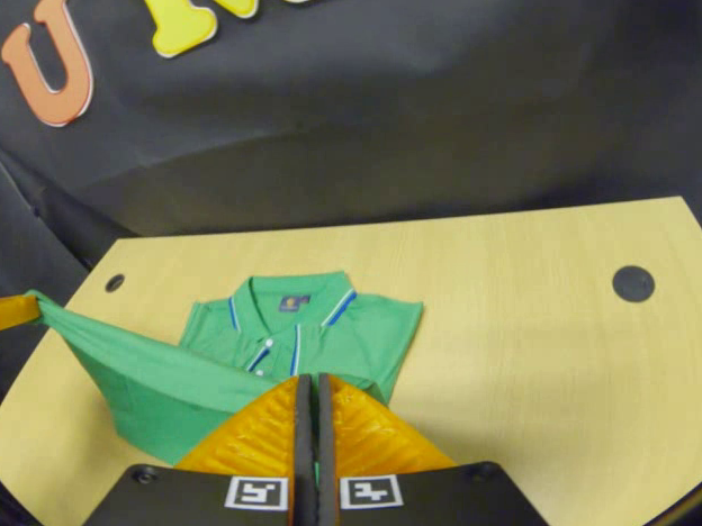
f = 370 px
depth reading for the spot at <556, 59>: 265 millimetres.
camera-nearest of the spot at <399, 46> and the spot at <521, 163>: The spot at <399, 46>.
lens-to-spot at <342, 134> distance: 410 millimetres.
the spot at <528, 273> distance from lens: 390 millimetres.
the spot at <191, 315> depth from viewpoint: 479 millimetres.
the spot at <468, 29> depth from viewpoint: 268 millimetres.
